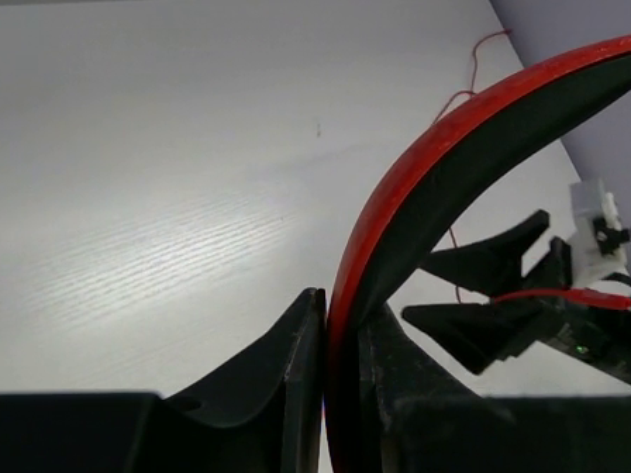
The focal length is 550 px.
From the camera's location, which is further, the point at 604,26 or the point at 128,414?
the point at 604,26

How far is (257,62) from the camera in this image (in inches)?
25.41

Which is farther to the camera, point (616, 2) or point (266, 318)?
point (616, 2)

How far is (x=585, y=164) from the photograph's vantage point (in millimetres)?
876

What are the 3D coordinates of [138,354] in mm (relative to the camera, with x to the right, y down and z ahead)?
(-151, 101, 487)

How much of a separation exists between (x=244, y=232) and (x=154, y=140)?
0.126 m

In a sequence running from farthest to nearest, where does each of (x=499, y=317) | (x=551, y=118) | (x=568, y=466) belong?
(x=499, y=317) > (x=551, y=118) > (x=568, y=466)

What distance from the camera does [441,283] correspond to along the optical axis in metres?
0.664

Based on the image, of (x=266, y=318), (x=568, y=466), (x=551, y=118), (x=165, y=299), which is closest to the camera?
(x=568, y=466)

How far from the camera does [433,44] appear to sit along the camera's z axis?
0.806 metres

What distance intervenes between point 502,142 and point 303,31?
631 mm

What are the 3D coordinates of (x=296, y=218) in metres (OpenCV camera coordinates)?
(-0.020, -0.019, 0.603)

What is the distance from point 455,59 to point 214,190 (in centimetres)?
45.9

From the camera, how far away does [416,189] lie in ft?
0.368

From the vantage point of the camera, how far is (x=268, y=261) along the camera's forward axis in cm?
57.1

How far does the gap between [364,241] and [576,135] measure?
0.883m

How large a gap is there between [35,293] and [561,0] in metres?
0.828

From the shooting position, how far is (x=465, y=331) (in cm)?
43.5

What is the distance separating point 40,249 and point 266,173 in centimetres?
23.1

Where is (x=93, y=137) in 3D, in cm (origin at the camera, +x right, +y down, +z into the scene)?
(-20.5, -9.2, 53.0)

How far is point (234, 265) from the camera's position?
55.3 centimetres

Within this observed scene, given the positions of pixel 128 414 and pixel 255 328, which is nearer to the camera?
pixel 128 414

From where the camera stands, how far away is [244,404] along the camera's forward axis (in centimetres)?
7.6
